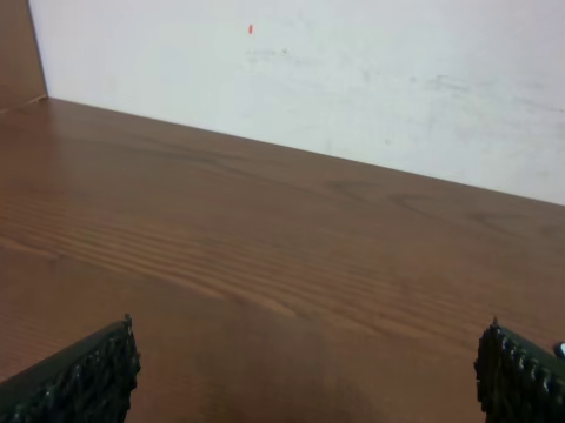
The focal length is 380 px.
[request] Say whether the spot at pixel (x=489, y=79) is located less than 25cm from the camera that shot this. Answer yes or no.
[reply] no
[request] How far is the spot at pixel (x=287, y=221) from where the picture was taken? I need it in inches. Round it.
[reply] roughly 17in
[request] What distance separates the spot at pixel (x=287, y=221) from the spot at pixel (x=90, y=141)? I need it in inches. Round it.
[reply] roughly 13in
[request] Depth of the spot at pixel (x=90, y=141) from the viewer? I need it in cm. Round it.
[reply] roughly 56cm
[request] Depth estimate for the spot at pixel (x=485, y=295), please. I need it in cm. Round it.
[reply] roughly 37cm
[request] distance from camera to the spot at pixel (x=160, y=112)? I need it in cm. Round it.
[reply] roughly 66cm
